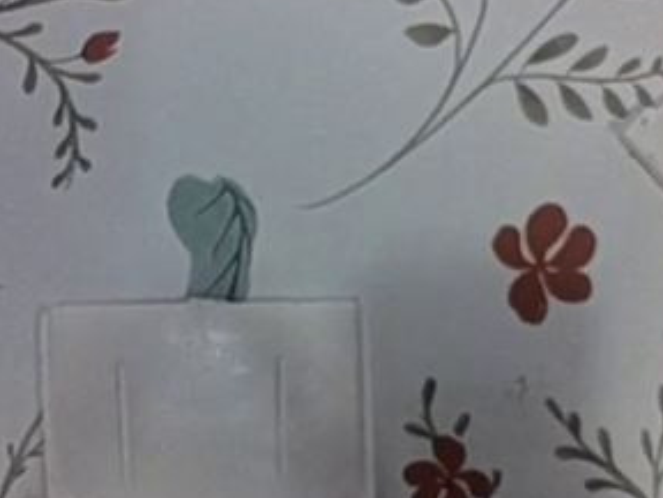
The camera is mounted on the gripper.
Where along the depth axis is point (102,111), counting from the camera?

0.118 meters

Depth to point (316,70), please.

0.118 meters

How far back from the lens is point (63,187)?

0.117 meters

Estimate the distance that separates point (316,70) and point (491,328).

0.047 meters

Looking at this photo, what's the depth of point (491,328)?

0.113 meters

